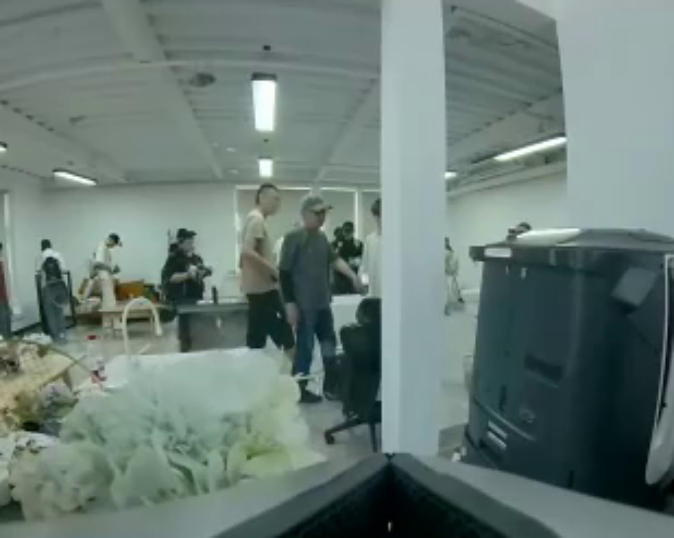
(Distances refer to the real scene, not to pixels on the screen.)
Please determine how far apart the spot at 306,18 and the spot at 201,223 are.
11.2 feet
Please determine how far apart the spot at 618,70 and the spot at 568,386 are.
4.9 feet
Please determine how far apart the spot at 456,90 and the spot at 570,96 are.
5.8 feet
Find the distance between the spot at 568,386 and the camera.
2.2 feet
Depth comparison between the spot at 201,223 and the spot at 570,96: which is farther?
The spot at 201,223
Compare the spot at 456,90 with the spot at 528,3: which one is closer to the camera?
The spot at 528,3
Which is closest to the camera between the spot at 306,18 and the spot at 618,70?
The spot at 618,70
